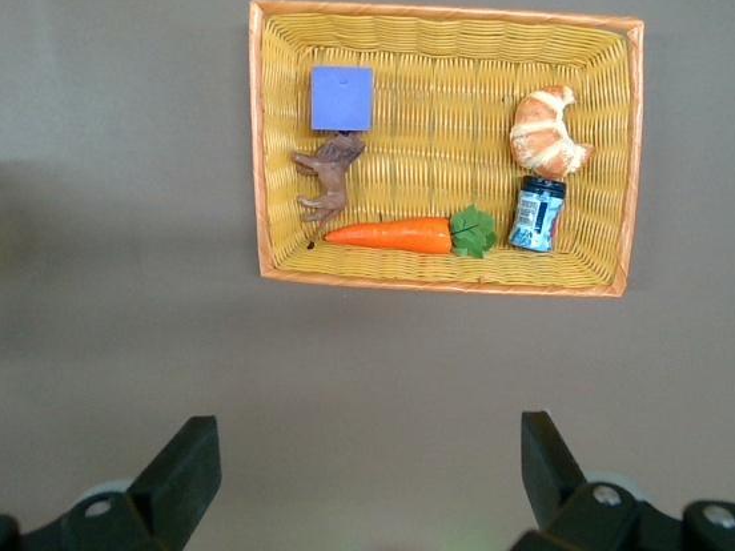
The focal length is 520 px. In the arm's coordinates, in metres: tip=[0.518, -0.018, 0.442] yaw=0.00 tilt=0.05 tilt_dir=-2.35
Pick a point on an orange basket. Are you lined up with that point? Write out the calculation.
Orange basket: pixel (442, 13)
Where the gripper would land: (405, 233)
Error right in the picture ~ 0.040 m
Error up in the picture ~ 0.217 m
Picture right, in the arm's axes = (cos(yaw), sin(yaw)) = (cos(0.00), sin(0.00)) = (1.000, 0.000)
Picture up, in the arm's axes = (-sin(yaw), cos(yaw)) = (0.000, 1.000)
Move = error right * picture right + error up * picture up = 0.040 * (1.000, 0.000) + 0.217 * (0.000, 1.000) = (0.040, 0.217) m
Goal = tip + move = (0.518, -0.018) + (0.040, 0.217) = (0.558, 0.199) m
Length of the move = sqrt(0.040**2 + 0.217**2) = 0.221 m
Lined up (within 0.02 m)? 0.221 >= 0.02, so no
